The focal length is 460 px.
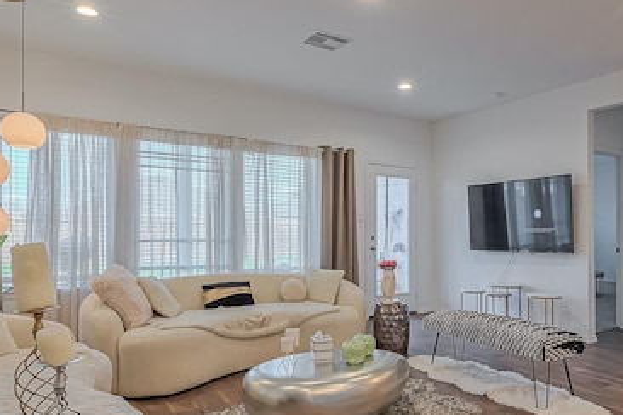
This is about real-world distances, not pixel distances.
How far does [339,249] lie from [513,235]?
7.05 ft

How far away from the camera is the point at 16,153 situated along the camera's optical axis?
13.9 feet

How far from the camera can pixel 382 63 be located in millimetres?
4470

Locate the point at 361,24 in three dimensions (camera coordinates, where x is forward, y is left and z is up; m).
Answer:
(3.61, -0.40, 1.41)

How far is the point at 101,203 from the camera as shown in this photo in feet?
14.9

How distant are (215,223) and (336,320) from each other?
1.72 metres

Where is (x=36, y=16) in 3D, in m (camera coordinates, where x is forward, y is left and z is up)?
(3.62, 2.02, 1.41)

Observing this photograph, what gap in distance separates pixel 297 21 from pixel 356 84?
1692 millimetres

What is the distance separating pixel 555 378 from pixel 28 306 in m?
3.82

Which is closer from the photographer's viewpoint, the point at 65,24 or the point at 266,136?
the point at 65,24

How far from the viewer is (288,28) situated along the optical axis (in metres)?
3.71

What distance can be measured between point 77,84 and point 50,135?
1.84 ft

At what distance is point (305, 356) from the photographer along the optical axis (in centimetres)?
314

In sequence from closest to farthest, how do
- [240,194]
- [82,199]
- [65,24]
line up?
[65,24], [82,199], [240,194]

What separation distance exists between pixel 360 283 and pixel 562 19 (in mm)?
3785

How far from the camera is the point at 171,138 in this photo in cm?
492

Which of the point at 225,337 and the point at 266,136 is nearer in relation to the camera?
the point at 225,337

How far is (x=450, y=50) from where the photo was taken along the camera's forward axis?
409 centimetres

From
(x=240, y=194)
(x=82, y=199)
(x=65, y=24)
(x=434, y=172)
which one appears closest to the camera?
(x=65, y=24)

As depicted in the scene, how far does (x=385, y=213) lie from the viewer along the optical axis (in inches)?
256

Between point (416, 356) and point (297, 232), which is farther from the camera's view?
point (297, 232)

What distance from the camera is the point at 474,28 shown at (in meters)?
3.62

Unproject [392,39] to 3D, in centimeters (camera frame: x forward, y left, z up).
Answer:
(389, -70, 140)
